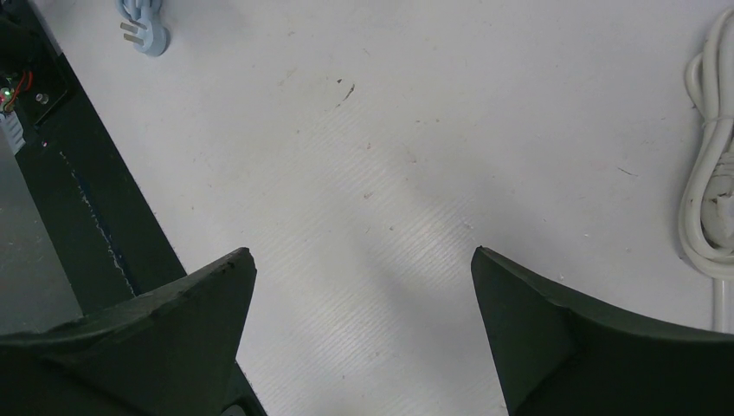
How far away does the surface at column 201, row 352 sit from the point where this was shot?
It's about 0.102 meters away.
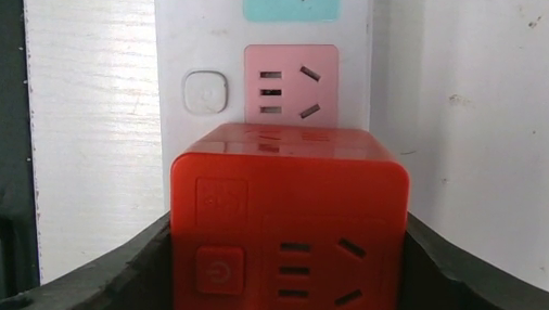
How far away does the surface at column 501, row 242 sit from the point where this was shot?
It's about 0.204 meters away.
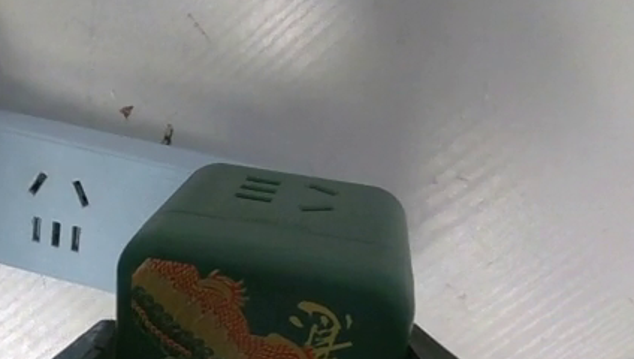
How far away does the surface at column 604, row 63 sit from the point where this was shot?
It's about 0.203 meters away.
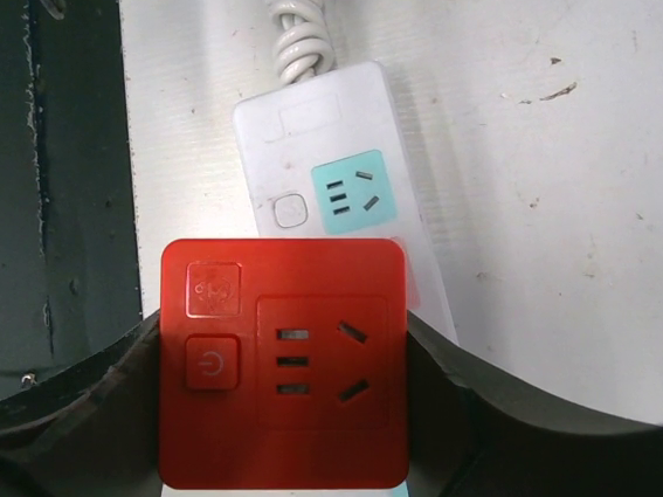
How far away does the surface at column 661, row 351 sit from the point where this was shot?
It's about 0.244 meters away.
